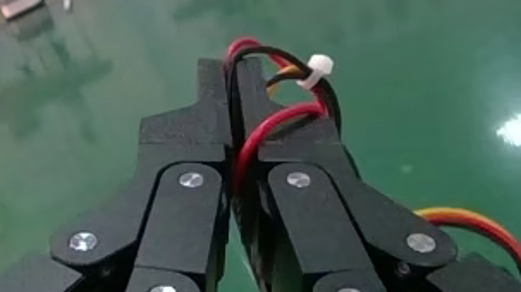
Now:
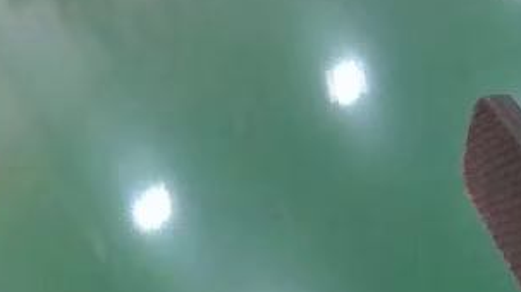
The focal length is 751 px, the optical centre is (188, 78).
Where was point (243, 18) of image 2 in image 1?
[414, 50]
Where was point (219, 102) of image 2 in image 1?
[384, 136]
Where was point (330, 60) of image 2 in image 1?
[507, 103]
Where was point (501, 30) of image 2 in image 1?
out of view
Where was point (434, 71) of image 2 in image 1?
out of view
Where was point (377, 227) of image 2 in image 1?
out of view
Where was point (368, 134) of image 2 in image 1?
out of view
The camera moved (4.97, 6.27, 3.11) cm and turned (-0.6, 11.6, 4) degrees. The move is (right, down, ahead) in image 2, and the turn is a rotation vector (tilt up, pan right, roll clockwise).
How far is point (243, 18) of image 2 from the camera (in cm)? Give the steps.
In image 1: (414, 50)
Lens distortion: small
With the camera's turn undone = (414, 50) rotated by (0.6, -11.6, -4) degrees = (253, 33)
Shift in y = 33 - 18 = 15 px
Pixels from centre = 33 - 78 = -45 px
Depth = (focal length * move down - pixels from centre * move ahead) / shift = (751 * 6.27 - (-45) * 3.11) / 15 = (4708.77 - (-139.95)) / 15 = 4848.72 / 15 = 323.2 cm
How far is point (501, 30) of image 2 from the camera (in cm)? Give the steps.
In image 1: out of view, so can't triangulate
Depth ~ 252.6 cm
